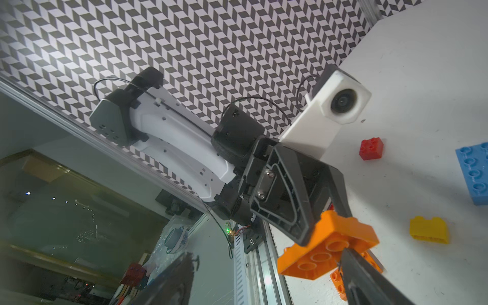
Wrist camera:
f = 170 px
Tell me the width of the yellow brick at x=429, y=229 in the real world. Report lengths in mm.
Maybe 24mm.
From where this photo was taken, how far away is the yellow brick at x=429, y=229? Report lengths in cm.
18.8cm, roughly.
